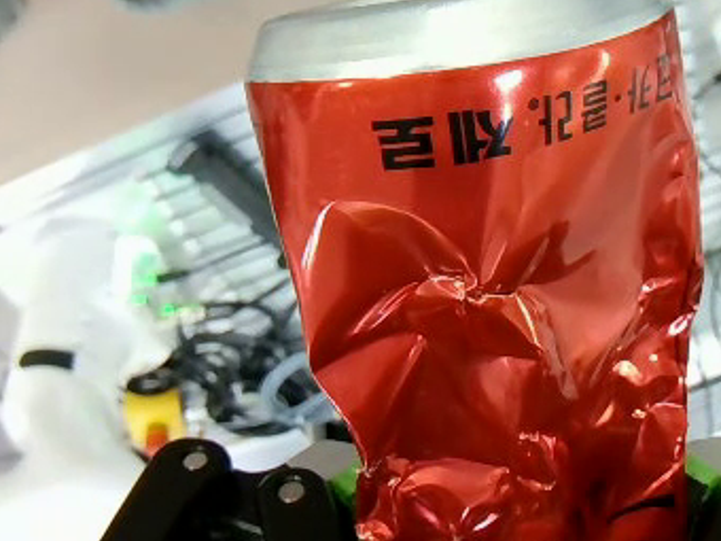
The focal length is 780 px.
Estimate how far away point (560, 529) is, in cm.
9.4
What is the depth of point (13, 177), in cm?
56.4
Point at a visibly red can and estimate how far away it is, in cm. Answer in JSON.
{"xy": [478, 145], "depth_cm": 8.4}
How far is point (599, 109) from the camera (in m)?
0.087
